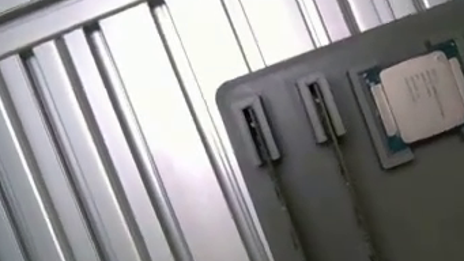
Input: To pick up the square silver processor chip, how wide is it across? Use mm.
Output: 38
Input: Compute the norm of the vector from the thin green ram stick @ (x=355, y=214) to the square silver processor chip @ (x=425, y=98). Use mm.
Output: 73
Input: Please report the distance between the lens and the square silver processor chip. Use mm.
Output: 284
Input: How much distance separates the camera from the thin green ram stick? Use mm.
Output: 295
